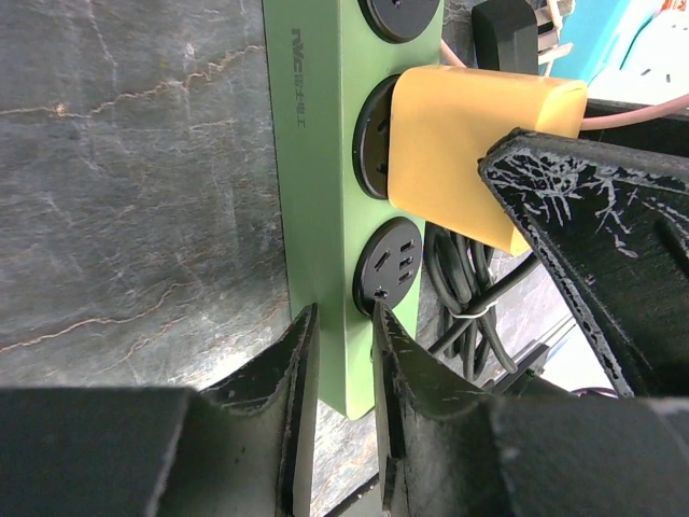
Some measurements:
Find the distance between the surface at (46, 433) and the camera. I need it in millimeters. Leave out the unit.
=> 32
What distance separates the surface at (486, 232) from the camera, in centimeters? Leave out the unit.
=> 11.3
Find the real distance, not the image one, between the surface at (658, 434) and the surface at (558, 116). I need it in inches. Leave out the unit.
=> 3.3
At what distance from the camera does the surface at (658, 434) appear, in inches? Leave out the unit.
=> 1.3
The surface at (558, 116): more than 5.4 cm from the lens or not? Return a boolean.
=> True
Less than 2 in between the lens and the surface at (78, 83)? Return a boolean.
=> False
